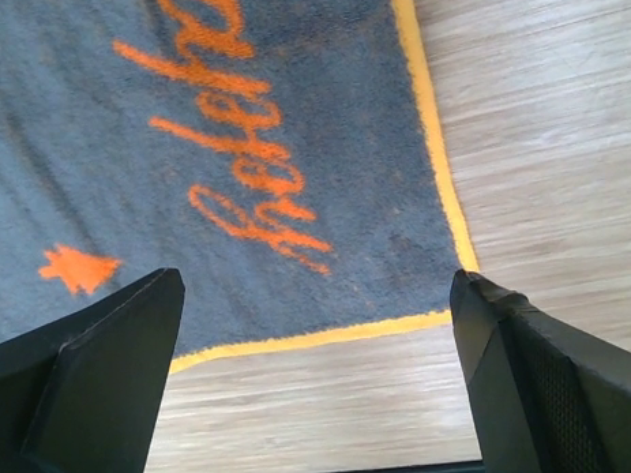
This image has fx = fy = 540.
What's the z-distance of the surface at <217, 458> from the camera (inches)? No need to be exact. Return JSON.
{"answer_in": 12}
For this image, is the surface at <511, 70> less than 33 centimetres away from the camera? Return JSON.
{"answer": true}
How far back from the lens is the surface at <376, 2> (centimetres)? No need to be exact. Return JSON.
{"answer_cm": 16}
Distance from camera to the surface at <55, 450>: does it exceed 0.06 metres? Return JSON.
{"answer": true}
